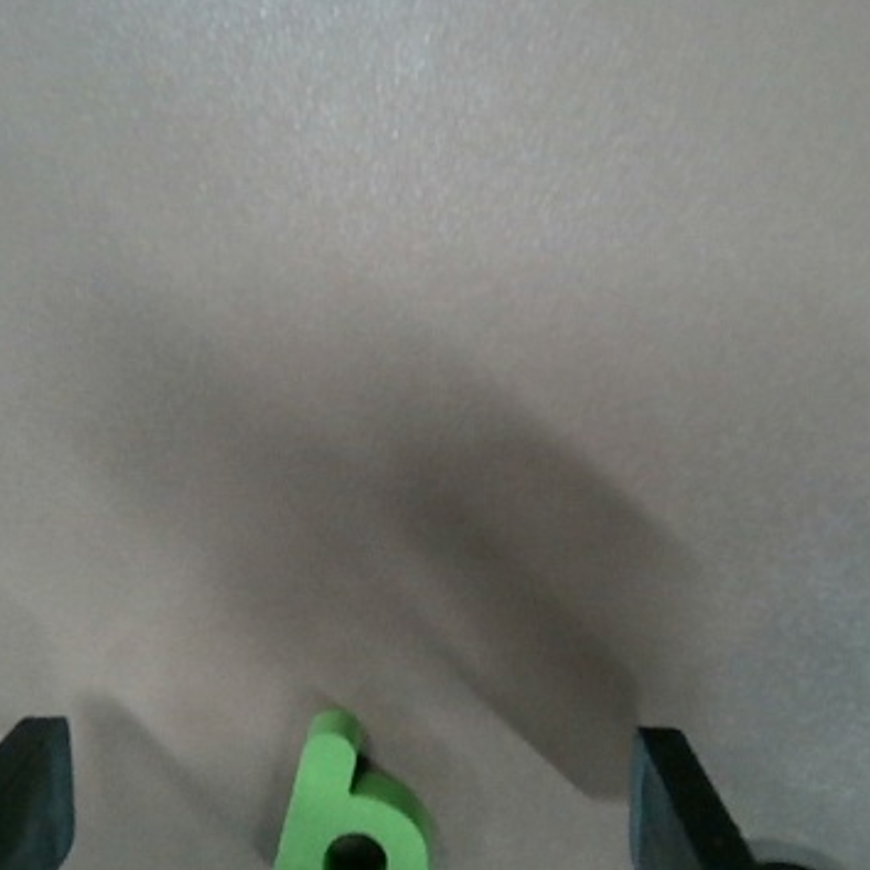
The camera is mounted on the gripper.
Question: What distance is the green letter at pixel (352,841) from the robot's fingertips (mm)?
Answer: 11 millimetres.

